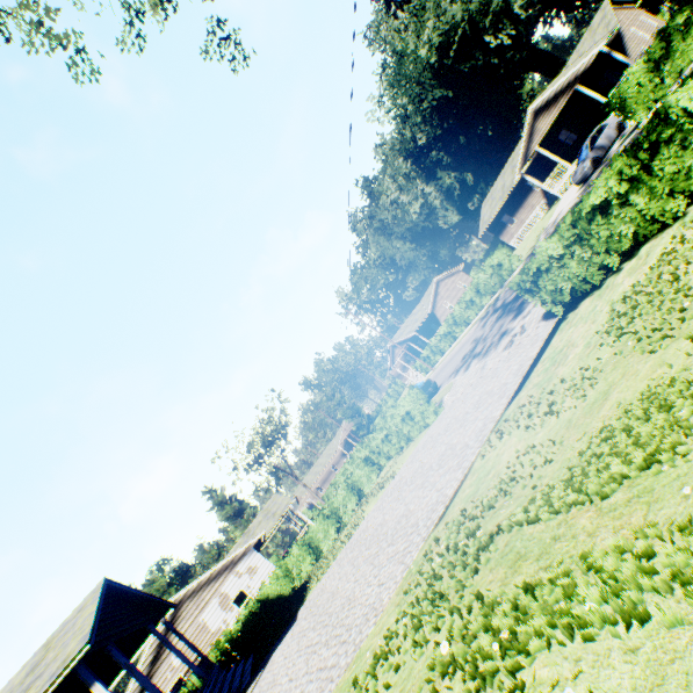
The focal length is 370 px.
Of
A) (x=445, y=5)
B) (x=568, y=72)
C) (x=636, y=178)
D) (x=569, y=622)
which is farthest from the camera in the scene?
(x=445, y=5)

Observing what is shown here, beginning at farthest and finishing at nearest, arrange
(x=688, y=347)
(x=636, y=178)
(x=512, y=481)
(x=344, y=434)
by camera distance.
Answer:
(x=344, y=434) > (x=636, y=178) > (x=512, y=481) > (x=688, y=347)

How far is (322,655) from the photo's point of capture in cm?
794

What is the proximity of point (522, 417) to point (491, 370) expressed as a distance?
7.98 meters

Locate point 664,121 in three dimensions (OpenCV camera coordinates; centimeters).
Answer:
(624, -441, 713)

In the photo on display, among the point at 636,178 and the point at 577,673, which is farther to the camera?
the point at 636,178

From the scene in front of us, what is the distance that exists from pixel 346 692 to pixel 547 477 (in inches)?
163

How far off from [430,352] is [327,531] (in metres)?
24.3

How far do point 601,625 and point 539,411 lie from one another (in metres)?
5.52

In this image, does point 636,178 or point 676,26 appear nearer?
point 636,178

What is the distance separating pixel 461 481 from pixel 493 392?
13.3 feet

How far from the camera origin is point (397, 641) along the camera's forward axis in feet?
15.7

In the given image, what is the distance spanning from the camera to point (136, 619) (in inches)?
607

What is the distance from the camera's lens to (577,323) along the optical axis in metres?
9.63

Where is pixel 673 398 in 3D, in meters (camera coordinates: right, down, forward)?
(3.45, 0.55, 3.84)

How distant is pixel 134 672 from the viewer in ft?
38.5

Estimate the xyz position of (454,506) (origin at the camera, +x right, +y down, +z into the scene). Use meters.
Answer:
(2.23, 3.28, 7.58)

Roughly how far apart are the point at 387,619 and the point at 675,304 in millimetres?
6788

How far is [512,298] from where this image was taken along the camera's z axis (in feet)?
73.3

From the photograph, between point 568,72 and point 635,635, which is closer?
point 635,635

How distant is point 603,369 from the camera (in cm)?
615

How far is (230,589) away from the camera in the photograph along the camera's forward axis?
79.7 ft

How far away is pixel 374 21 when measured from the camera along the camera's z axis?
178 feet
